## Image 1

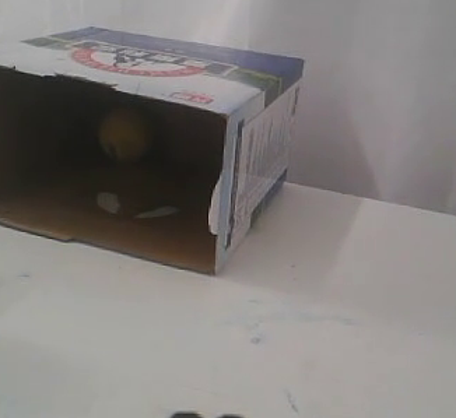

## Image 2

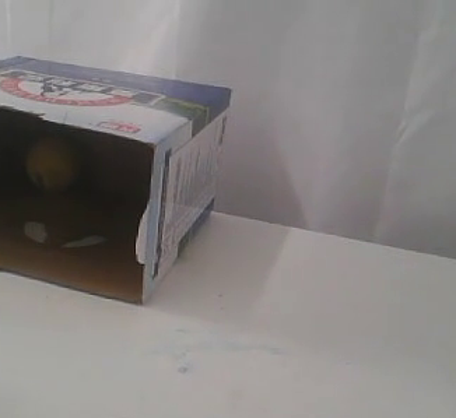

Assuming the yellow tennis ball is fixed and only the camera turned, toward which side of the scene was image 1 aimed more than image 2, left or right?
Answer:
left
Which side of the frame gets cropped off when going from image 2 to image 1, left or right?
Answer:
right
